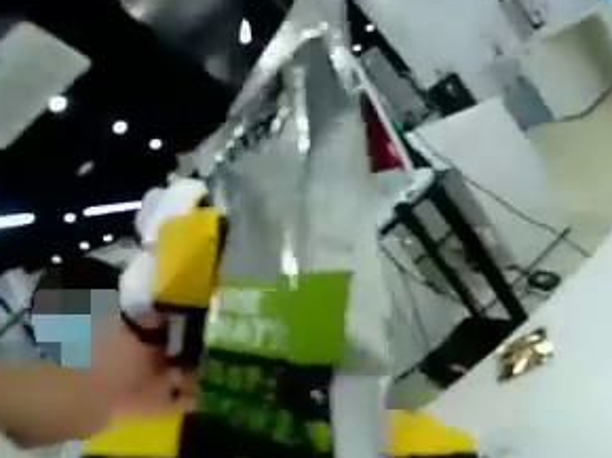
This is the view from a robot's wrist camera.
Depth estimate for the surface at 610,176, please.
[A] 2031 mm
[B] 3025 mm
[A]

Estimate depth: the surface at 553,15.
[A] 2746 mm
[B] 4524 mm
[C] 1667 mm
[A]

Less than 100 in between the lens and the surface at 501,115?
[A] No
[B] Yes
[B]

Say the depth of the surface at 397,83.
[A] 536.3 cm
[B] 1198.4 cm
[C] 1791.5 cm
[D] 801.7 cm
[A]

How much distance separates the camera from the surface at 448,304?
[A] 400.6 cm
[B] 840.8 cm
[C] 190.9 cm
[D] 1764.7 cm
[C]

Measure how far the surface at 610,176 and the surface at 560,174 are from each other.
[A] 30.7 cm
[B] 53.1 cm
[B]

